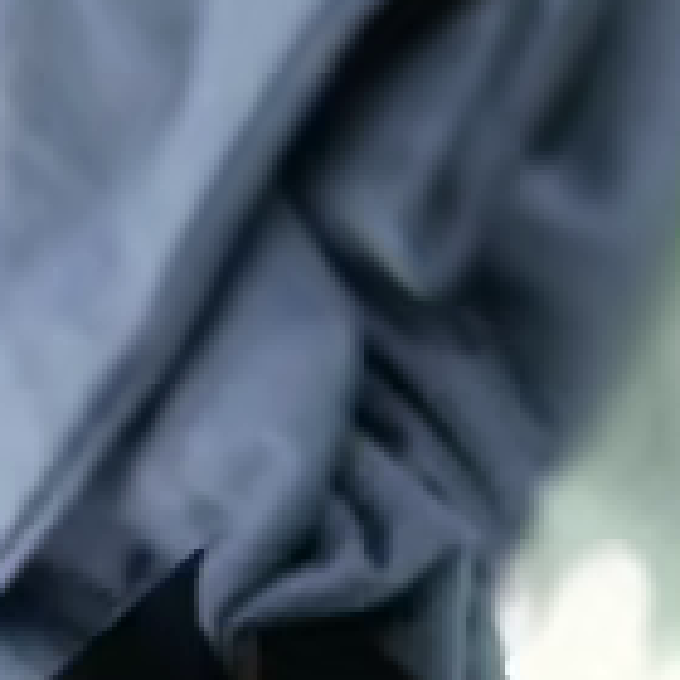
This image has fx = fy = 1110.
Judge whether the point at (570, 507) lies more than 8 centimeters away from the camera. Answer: Yes.
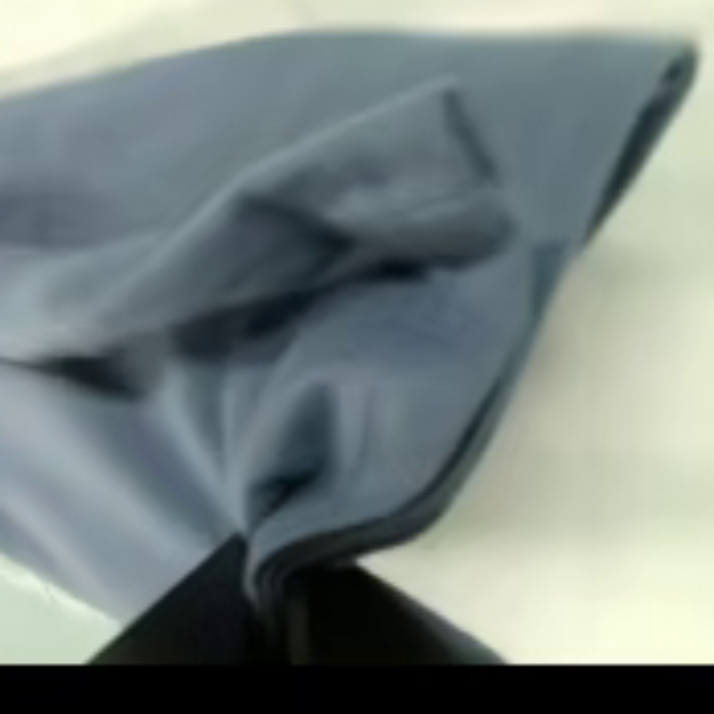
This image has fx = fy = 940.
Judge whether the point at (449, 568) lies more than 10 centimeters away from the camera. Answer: Yes.
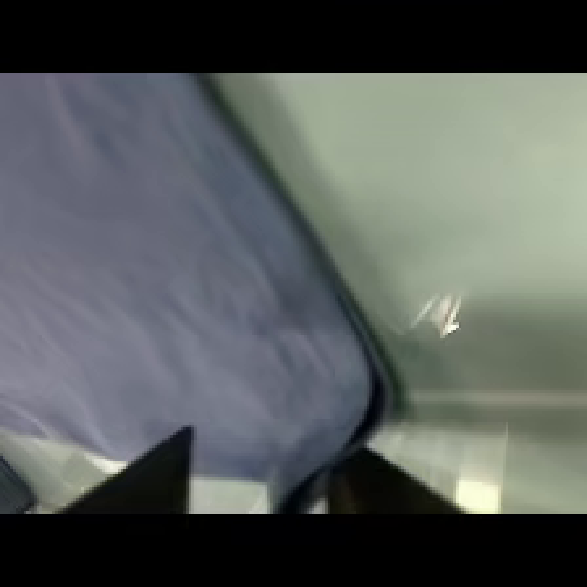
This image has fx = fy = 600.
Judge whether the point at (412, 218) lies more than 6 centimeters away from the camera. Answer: Yes.
